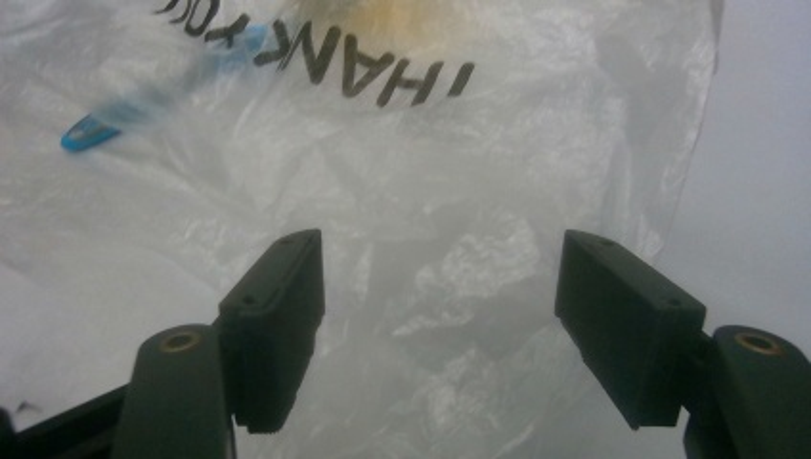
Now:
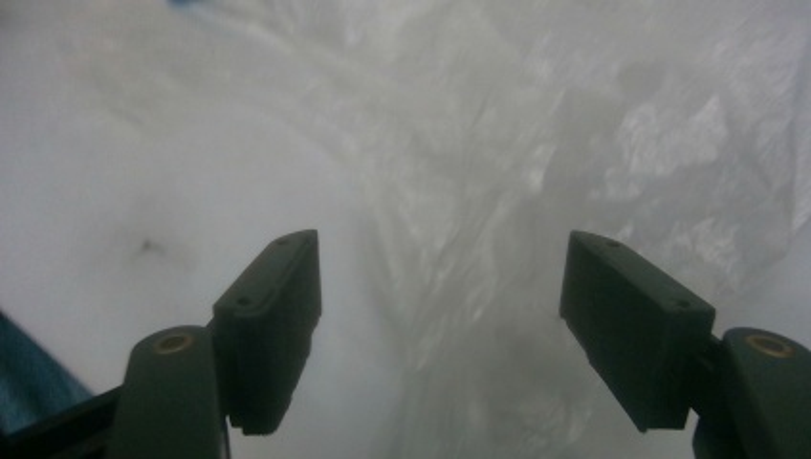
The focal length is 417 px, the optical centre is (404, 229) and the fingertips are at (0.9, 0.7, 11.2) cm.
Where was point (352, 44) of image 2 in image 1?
[239, 182]
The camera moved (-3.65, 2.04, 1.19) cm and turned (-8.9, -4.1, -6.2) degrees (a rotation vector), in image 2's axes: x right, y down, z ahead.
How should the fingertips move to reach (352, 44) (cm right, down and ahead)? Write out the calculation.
Same point in image 1: (239, 182)
Lens distortion: small
Corrected for the turn = (239, 182) rotated by (8.9, 4.1, 6.2) degrees = (277, 100)
Shift in x = 277 - 352 = -75 px
Pixels from centre = 277 - 404 = -127 px
Depth = (focal length * move right - pixels from centre * move ahead) / shift = (417 * (-3.65) - (-127) * 1.19) / (-75) = (-1522.05 - (-151.13)) / (-75) = -1370.92 / (-75) = 18.3 cm
Right of the camera = (x - centre x) * depth / focal length = (352 - 404) * 18.3 / 417 = -2.3 cm
Down from the camera = (y - centre y) * depth / focal length = (44 - 229) * 18.3 / 417 = -8.1 cm
From the fingertips = (right, down, depth) - fingertips = (-2.3, -8.1, 18.3) - (0.9, 0.7, 11.2) = (-3.2, -8.8, 7.1) cm
Between the fingers? no
